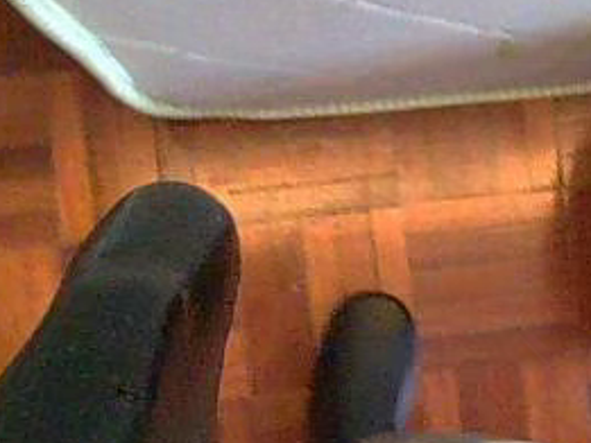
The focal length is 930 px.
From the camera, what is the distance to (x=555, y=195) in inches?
26.27

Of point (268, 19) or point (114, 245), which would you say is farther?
point (268, 19)

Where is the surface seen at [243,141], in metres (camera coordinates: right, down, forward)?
(-0.037, -0.058, 0.663)

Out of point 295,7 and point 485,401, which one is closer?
point 295,7

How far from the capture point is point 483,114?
2.189 feet

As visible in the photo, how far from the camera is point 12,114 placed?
2.165ft

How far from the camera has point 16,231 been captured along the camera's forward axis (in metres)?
0.66

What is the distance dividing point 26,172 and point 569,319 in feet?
1.33

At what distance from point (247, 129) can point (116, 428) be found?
1.983ft

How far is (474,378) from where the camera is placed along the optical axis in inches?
26.27

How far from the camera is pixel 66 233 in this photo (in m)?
0.66

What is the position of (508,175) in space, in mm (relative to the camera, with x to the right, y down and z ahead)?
(156, -34, 667)

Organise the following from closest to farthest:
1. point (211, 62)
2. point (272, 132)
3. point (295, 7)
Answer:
1. point (295, 7)
2. point (211, 62)
3. point (272, 132)

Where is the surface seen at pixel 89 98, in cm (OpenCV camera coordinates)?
(-14.5, -8.8, 66.0)

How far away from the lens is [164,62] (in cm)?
46.0

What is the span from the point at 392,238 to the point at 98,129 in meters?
0.22

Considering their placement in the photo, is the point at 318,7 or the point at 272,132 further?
the point at 272,132

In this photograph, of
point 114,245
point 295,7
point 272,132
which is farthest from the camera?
point 272,132

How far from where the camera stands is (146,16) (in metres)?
0.37

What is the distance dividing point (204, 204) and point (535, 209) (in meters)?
0.60

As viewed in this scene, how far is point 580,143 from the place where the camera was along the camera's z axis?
2.186ft

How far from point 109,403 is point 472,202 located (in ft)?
2.02

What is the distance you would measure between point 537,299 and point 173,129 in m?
0.29
